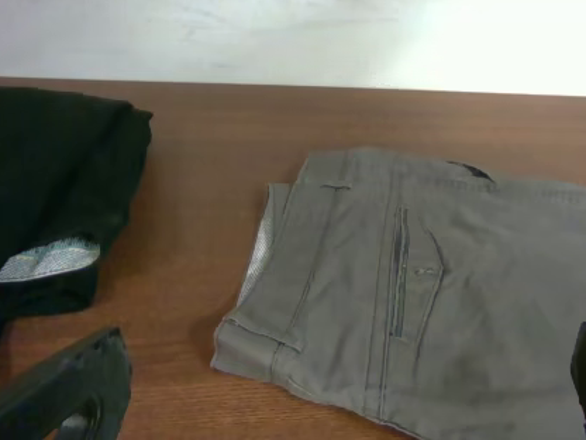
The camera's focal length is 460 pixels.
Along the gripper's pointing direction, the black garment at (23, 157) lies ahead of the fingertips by 22.2 cm.
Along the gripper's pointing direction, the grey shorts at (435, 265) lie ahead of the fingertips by 18.8 cm.
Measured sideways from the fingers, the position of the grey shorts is 5.6 cm to the right.
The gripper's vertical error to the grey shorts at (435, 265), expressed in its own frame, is 11.4 cm down.
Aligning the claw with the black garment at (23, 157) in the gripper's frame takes 23.1 cm to the left and 4.8 cm down.
